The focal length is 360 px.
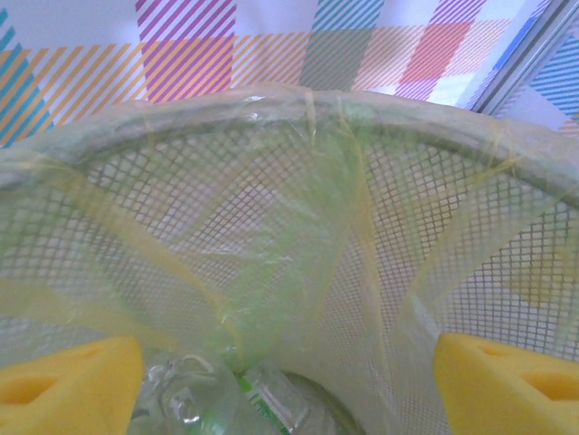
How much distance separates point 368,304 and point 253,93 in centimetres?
13.8

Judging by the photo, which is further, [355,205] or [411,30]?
[411,30]

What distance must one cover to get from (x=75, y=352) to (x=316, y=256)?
11.2 cm

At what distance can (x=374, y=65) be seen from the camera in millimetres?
461

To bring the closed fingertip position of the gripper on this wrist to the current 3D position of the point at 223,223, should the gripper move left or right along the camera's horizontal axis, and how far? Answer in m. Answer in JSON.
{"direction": "left", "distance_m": 0.023}

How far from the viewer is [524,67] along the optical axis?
1.923 ft

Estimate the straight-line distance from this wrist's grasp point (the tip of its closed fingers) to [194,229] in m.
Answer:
0.057

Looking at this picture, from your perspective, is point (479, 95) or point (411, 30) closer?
point (411, 30)

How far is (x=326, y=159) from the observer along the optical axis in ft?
0.409

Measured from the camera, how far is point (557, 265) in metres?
0.131

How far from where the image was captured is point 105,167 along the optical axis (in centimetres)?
8.9

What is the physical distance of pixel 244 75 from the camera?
0.383m

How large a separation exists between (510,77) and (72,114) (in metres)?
0.667

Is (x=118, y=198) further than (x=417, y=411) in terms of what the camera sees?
No

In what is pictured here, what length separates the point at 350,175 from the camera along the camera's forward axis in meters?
0.132

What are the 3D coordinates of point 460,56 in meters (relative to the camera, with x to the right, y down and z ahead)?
(0.267, -0.244, 0.531)

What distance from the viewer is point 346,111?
114 mm

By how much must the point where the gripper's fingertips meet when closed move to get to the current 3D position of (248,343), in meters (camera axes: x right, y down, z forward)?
(-0.026, 0.053, 0.161)

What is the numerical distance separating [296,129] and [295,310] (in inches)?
5.39

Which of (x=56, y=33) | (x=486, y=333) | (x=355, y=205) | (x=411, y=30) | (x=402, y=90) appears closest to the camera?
(x=355, y=205)

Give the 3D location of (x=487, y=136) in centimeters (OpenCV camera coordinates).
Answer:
(6.9, -2.8, 11.9)

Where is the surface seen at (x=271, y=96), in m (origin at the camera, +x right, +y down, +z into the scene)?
(-0.004, -0.037, 0.108)

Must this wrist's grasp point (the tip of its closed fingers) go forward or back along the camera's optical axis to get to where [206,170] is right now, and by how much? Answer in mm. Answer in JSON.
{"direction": "forward", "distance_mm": 18}

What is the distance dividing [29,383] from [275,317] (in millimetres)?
167

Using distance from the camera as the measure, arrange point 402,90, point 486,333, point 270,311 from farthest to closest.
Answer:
point 402,90
point 270,311
point 486,333

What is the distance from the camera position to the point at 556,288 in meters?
0.135

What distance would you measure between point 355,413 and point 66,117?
1.217 ft
